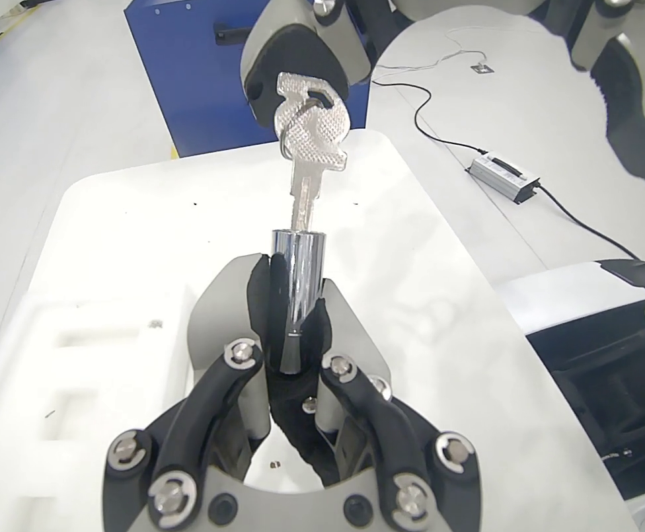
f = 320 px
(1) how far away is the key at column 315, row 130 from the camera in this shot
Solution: 0.107 metres
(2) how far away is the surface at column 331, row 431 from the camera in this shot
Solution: 0.085 metres
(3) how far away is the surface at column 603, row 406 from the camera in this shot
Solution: 0.603 metres
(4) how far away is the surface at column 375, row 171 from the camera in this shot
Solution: 0.547 metres
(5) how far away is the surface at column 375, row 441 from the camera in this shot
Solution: 0.068 metres
